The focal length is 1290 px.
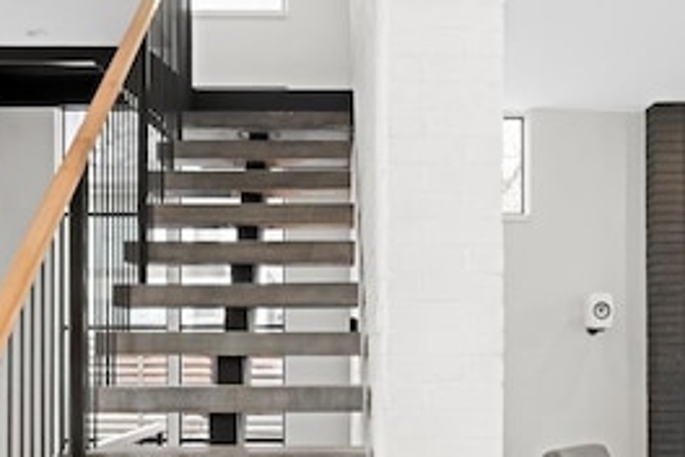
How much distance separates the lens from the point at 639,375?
9478 mm

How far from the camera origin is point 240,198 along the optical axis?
21.5ft

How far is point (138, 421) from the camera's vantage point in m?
8.25

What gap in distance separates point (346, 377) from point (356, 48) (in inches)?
97.8

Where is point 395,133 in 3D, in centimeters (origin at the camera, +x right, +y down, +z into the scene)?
(15, -26, 364)

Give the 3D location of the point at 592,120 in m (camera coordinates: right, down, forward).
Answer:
(1.86, -0.79, 9.71)

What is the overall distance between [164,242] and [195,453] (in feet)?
4.79

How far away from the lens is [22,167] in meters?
8.51

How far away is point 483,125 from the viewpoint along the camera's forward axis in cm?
364

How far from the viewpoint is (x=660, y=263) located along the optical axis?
30.8 ft

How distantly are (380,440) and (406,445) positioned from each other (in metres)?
0.22

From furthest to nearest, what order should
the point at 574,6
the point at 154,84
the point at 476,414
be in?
the point at 574,6 > the point at 154,84 > the point at 476,414

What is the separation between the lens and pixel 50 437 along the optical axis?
3.94 meters

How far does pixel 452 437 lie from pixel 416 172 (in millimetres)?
743

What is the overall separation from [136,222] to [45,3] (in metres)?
1.54

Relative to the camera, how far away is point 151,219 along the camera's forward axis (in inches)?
218

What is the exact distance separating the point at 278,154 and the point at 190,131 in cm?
79

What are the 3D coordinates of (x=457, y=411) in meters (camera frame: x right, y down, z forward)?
(0.32, 0.51, 3.55)

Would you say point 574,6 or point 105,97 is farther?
point 574,6

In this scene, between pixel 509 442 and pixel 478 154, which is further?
pixel 509 442

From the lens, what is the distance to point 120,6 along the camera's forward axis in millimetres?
6350

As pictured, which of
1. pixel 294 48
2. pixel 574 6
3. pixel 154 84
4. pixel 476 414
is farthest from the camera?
pixel 294 48

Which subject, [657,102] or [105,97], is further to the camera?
[657,102]
